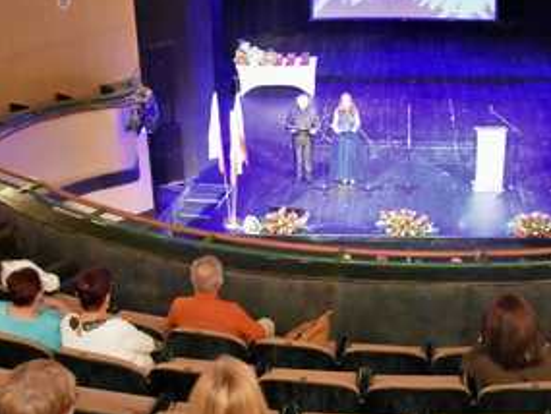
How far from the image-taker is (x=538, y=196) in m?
9.98

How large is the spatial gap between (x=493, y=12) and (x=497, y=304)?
10.9 metres

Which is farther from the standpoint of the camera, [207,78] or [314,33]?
[314,33]

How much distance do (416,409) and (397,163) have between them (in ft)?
25.7

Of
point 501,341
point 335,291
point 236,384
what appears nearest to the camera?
point 236,384

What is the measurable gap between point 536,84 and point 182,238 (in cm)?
1052

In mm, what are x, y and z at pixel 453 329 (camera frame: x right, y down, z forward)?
(928, 639, 4629)

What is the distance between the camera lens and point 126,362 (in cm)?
346

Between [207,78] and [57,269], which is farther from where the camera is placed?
[207,78]

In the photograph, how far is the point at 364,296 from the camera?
4.61m

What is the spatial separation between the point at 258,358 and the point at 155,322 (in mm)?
662

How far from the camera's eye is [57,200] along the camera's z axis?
579cm

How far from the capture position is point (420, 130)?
40.0ft

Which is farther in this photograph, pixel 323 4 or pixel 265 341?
pixel 323 4

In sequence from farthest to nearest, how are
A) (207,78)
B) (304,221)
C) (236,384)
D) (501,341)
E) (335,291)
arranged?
1. (207,78)
2. (304,221)
3. (335,291)
4. (501,341)
5. (236,384)

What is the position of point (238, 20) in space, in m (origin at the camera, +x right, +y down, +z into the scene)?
(-0.59, -3.08, 14.79)

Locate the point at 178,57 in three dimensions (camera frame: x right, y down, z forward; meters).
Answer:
(-1.16, -1.81, 10.92)

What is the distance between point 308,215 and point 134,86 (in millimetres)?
2487

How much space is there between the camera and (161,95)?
35.4ft

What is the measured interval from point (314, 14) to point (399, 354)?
1067 centimetres

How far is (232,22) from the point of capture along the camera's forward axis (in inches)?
584

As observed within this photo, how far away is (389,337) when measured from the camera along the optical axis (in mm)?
4684

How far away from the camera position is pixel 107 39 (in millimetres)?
10269
